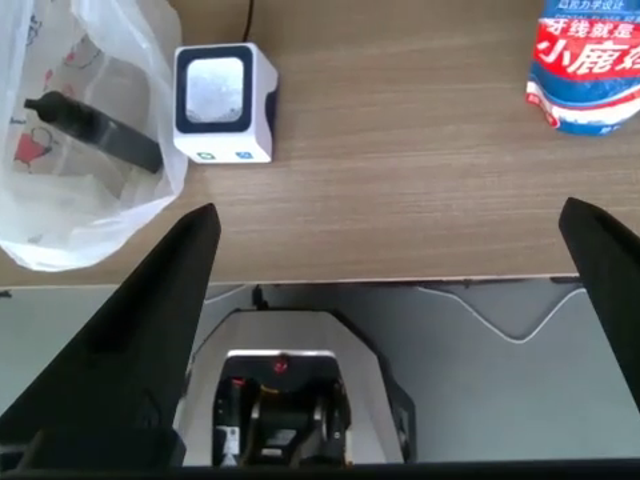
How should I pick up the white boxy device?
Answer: Grip it gently by its sides and take care not to pull on any cable attached to it.
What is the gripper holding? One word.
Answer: Nothing
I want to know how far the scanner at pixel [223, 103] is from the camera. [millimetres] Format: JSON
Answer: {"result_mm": 457}
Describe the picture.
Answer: An open black gripper hovers over the edge of a wood-grain table with a plastic bag containing a dark bottle-like item, a small white boxy device and a red and blue packet, with part of a robot visible below.
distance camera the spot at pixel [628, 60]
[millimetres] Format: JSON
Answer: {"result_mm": 327}
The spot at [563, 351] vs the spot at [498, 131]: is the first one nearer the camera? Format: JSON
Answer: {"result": false}
